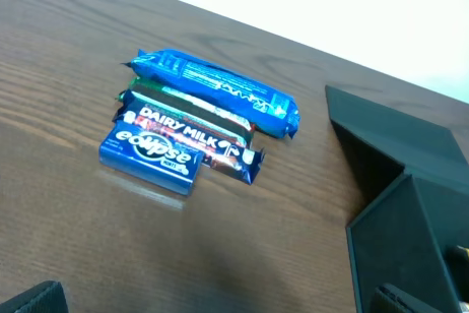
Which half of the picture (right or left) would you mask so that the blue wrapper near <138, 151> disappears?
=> left
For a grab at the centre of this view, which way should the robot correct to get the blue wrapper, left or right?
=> left
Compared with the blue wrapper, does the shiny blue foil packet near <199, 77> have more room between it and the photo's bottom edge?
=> yes
